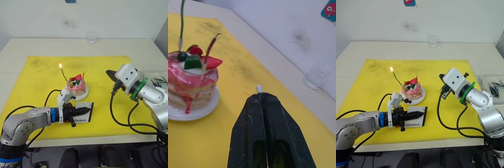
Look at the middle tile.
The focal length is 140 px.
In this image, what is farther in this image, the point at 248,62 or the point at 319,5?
the point at 319,5

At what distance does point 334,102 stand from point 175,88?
63.6cm

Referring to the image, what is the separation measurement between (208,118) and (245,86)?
140mm

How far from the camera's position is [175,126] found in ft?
0.65

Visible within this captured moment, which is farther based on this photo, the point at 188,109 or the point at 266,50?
the point at 266,50

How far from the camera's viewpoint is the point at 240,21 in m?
0.77

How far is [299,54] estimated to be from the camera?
672 mm

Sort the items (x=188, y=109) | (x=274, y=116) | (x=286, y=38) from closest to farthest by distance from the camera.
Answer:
1. (x=274, y=116)
2. (x=188, y=109)
3. (x=286, y=38)

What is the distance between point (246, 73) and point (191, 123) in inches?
8.55

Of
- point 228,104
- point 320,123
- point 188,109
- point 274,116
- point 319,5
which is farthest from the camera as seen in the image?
point 319,5

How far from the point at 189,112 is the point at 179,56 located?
3.36 inches

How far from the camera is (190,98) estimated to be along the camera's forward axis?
19.8 cm

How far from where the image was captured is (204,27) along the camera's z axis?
0.48 metres

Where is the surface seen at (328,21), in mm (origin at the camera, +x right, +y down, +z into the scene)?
(325, -267, 575)

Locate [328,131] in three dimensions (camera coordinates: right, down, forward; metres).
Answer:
(0.224, 0.140, 0.398)

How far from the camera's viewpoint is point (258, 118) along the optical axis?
0.222 ft

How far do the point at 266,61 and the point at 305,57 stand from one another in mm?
226

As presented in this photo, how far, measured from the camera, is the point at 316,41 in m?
0.62

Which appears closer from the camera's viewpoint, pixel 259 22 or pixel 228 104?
pixel 228 104

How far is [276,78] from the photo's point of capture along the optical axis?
462 millimetres

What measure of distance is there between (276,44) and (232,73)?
1.510 ft

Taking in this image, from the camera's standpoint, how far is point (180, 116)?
19.9 centimetres

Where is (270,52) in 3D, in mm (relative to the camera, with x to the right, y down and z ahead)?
(87, -148, 646)
